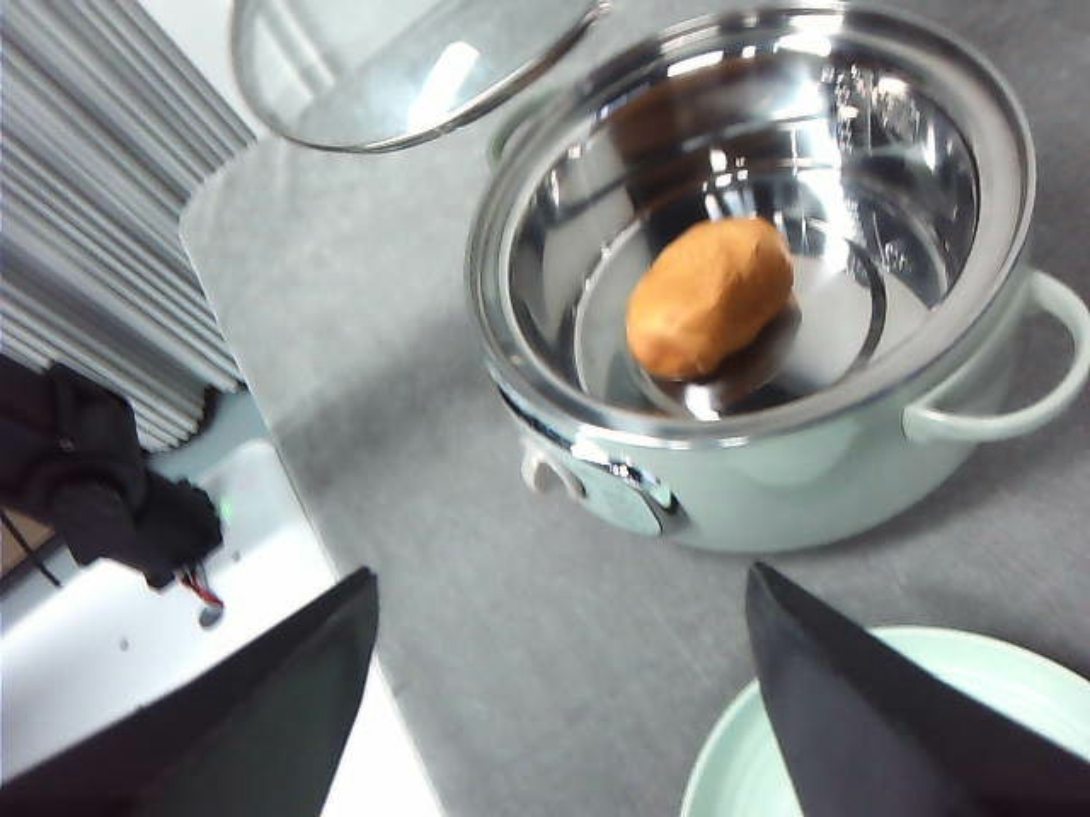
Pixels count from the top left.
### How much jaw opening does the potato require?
6.1 cm.

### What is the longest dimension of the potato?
9.0 cm.

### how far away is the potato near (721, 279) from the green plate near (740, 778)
22.0 cm.

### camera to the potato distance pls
35.3 cm.

